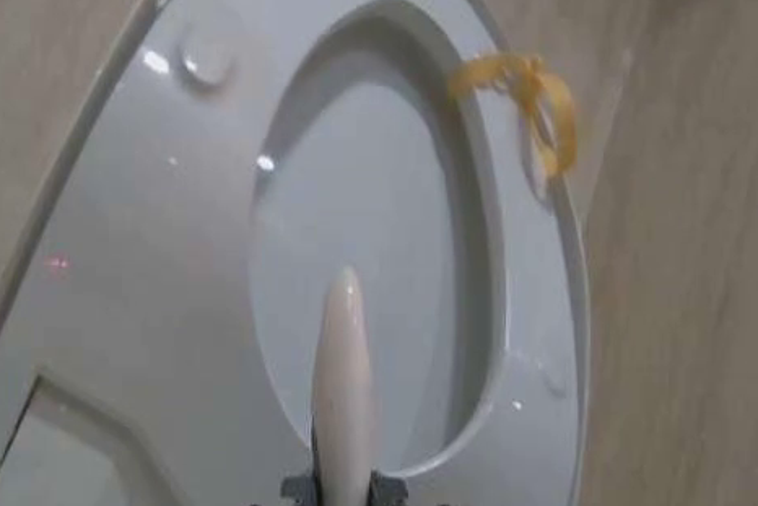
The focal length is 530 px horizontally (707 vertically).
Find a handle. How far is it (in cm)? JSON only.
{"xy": [345, 402], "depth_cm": 19.1}
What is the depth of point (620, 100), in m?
0.969
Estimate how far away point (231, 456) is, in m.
0.310
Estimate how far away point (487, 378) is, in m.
0.390
